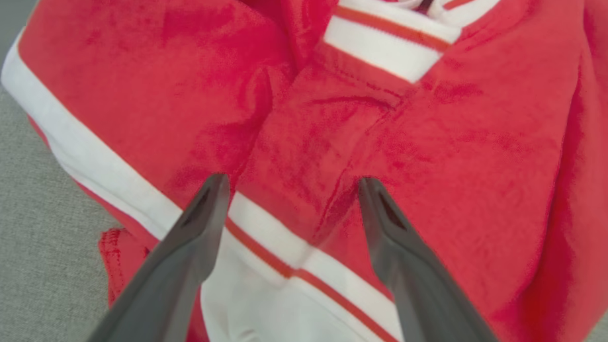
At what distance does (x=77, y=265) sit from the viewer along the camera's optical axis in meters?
0.14

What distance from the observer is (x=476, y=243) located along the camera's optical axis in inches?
4.88

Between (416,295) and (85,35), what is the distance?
13.1 cm

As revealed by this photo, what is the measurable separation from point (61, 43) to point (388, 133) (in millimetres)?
120

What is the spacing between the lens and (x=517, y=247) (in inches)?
4.92

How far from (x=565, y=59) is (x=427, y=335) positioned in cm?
13.2

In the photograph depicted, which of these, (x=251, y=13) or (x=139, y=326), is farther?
(x=251, y=13)

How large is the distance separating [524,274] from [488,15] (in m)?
0.10

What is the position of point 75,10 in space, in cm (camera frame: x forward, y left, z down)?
(10.5, 8.0, -5.6)

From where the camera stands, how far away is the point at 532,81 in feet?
0.42

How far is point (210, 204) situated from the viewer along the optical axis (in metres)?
0.09

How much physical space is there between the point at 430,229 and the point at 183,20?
0.402 ft

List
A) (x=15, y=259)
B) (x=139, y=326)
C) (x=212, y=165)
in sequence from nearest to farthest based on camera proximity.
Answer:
1. (x=139, y=326)
2. (x=212, y=165)
3. (x=15, y=259)

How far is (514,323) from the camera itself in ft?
0.43

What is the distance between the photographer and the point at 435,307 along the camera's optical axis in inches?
2.55

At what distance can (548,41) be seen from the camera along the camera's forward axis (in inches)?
5.19

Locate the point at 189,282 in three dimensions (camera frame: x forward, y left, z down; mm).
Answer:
(72, 26, 26)

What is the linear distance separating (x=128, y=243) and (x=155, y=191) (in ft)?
0.10

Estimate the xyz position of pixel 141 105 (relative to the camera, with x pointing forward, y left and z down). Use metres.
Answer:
(0.114, 0.060, -0.024)

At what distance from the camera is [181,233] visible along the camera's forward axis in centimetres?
7.7

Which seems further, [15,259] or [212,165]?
[15,259]

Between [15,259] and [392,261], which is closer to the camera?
[392,261]

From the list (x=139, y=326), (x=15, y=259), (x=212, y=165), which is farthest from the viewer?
(x=15, y=259)
